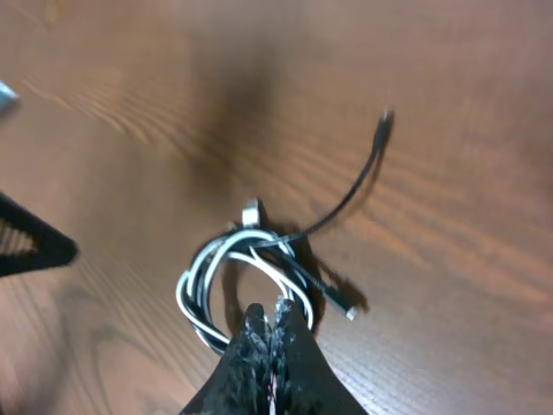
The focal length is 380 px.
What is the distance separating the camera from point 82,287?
434 millimetres

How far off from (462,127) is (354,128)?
0.081 meters

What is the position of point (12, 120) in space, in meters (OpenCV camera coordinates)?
(-0.520, -0.171, 0.708)

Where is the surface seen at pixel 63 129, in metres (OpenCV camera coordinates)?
(-0.340, -0.124, 0.581)

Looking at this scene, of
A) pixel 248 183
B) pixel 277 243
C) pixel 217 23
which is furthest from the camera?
pixel 217 23

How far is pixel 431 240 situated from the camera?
256mm

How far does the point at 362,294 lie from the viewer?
26.8cm

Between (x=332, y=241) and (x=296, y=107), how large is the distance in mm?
136

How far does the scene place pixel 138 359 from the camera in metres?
0.356

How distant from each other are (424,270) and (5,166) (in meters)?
0.728

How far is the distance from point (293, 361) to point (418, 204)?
8.84 inches

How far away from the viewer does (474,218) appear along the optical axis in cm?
24.7

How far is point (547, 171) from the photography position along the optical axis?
0.768 feet

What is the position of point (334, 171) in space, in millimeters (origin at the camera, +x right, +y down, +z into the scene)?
(48, -30, 310)

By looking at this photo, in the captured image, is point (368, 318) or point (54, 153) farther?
point (54, 153)

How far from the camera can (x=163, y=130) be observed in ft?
1.463

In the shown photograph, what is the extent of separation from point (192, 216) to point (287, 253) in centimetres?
13.1

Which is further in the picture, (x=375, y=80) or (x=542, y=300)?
(x=375, y=80)

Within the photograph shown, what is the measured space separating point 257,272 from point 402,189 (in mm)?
134

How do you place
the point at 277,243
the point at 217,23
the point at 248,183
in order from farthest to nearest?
the point at 217,23 → the point at 248,183 → the point at 277,243

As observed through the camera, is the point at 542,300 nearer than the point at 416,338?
Yes

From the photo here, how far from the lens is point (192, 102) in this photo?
0.433 meters

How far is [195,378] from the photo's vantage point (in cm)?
31.7
